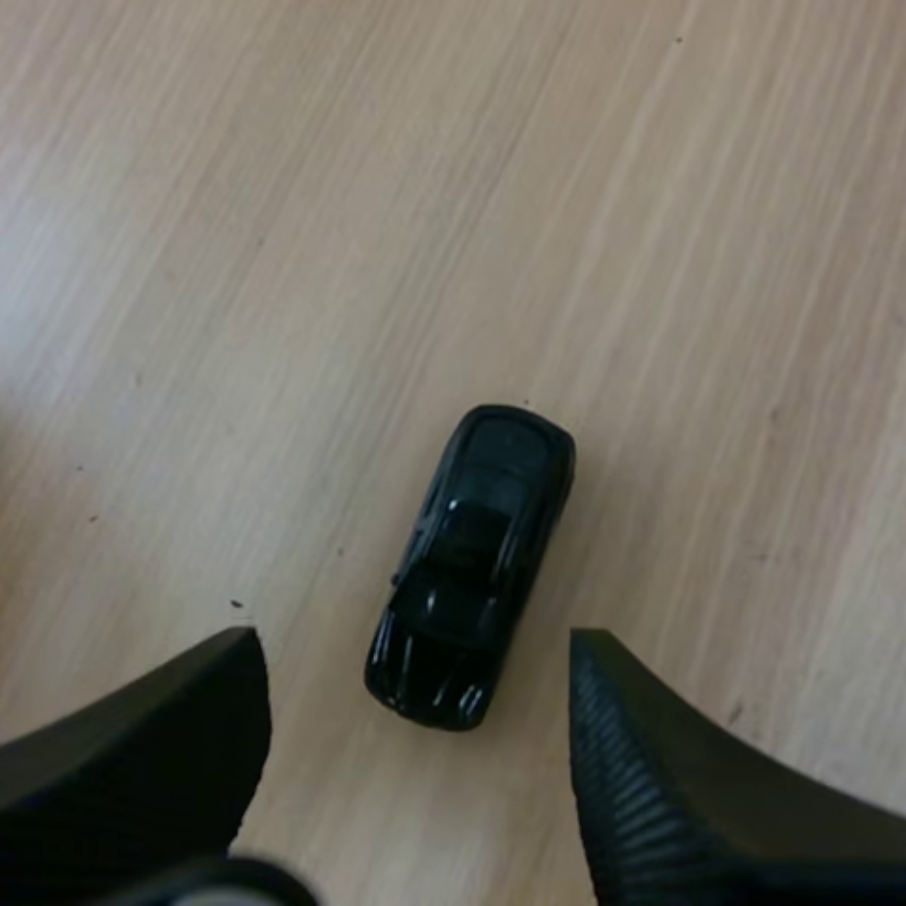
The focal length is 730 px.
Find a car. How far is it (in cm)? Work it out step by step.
Pixel: (504, 472)
Edge pixels: (411, 718), (527, 413)
Apparent size = sqrt((527 - 411)^2 + (718 - 413)^2) = 326 px
Physical size ≈ 6.6 cm
Depth = focal length * physical size / apparent size = 730 * 6.6 / 326 = 14.8 cm
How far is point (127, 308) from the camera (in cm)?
18.6
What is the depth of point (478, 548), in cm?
14.6
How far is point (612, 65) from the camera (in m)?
0.189
